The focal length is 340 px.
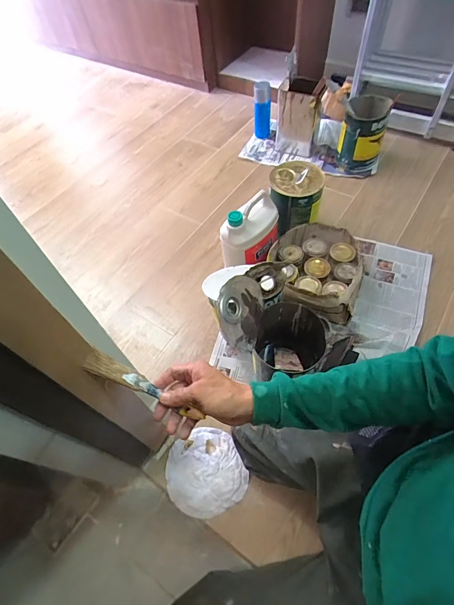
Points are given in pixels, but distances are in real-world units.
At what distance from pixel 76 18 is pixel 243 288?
206.1cm

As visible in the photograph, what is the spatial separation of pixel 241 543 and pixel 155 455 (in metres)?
0.270

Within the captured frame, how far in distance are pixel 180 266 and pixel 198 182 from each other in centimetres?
46.2

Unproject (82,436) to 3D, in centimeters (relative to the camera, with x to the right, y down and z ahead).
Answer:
(-22.5, 20.8, 52.6)

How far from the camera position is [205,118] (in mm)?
1751

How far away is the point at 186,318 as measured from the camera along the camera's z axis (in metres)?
1.025

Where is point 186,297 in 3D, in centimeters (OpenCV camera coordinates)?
(-13.0, -1.7, 107.8)

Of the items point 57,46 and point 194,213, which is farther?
point 57,46

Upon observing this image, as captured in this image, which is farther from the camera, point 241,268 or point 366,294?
point 366,294

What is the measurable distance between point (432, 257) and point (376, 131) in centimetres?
53.8

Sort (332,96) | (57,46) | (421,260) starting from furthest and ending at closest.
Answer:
(57,46)
(332,96)
(421,260)

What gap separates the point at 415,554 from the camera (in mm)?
347

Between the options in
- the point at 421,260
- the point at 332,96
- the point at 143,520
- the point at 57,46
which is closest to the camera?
the point at 143,520

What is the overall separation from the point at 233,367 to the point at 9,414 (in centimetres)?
59.2

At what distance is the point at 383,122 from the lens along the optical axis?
1252mm

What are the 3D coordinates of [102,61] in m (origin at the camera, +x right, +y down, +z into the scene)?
(-0.730, -1.409, 1.980)

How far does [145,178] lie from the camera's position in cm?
137.0

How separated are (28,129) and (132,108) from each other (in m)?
0.513

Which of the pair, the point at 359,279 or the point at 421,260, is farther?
the point at 421,260

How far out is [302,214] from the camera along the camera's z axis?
104.5 cm

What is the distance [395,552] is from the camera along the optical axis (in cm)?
37.2

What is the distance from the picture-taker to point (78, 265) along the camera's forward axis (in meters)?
1.120

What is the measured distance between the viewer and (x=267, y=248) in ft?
3.270
